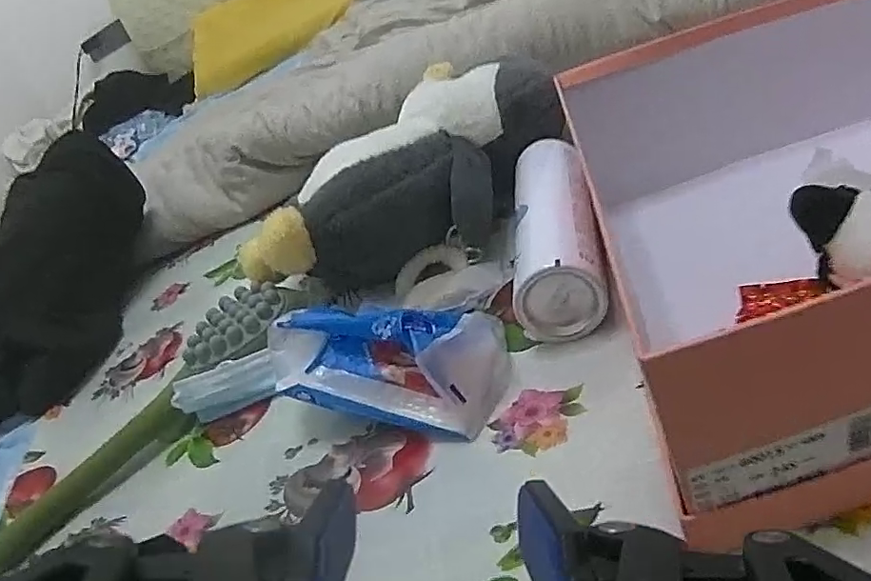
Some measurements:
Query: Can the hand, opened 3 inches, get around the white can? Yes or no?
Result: Yes
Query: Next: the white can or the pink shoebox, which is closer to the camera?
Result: The pink shoebox
